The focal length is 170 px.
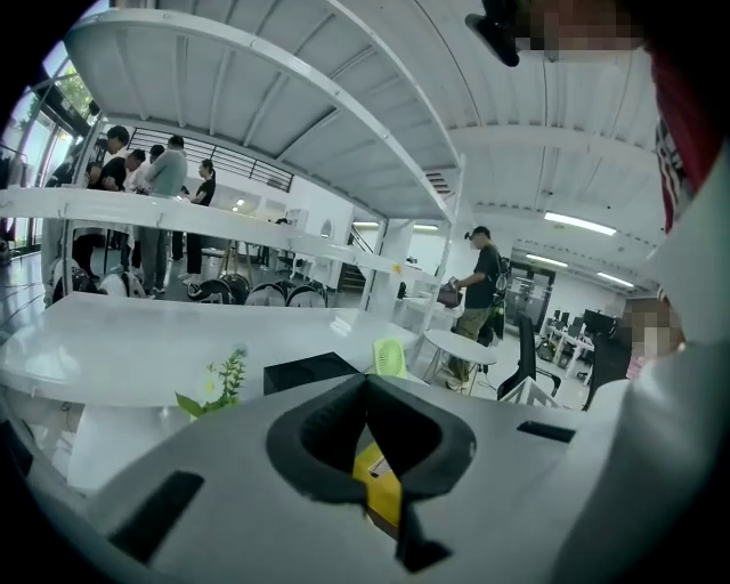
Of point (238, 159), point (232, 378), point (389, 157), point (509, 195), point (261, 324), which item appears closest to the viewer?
point (232, 378)

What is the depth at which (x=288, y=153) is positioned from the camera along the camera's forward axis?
25.08 inches

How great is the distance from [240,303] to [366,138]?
121.9 centimetres

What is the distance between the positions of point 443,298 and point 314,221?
3930 millimetres

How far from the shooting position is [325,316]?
109.6 cm

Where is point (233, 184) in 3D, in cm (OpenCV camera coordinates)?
(-444.8, -360.6, 443.6)

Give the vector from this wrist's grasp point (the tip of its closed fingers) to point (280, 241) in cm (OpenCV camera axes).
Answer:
(-19.0, -15.9, 23.1)

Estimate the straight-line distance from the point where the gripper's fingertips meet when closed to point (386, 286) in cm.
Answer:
144.4

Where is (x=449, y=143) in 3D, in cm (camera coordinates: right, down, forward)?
(51.7, -89.1, 78.5)

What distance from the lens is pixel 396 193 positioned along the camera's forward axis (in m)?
0.899

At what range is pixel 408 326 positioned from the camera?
75.93 inches

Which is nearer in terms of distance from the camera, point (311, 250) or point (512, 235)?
point (311, 250)

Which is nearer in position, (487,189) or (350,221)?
(487,189)

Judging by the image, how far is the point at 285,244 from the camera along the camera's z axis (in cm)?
35.2

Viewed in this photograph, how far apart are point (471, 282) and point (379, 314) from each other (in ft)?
3.693

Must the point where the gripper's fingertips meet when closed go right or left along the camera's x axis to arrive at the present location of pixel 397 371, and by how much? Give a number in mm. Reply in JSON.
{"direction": "right", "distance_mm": 96}

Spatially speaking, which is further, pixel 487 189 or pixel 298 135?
pixel 487 189

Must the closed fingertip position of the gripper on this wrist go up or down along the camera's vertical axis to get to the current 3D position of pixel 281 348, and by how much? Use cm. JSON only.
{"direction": "down", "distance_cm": 16.0}

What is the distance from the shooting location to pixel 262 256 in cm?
478.2

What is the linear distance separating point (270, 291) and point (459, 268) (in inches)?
180.48

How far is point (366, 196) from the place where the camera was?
106.4 cm

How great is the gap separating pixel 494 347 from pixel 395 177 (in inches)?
181.32

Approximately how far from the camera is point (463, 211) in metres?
3.161

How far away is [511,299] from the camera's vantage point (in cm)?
503.4

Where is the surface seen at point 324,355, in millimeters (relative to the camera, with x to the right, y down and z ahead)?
(-112, 184, 461)

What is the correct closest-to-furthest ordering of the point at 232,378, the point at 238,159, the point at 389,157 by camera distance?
the point at 232,378
the point at 389,157
the point at 238,159

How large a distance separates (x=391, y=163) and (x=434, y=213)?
542mm
